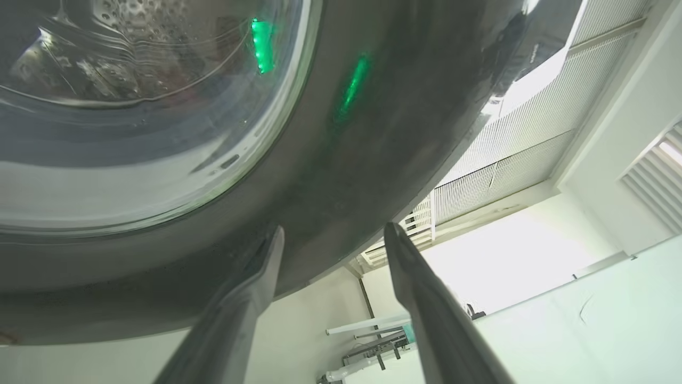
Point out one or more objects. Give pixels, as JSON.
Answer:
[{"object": "door glass", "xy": [133, 105]}]

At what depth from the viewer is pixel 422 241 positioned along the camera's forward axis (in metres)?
2.910
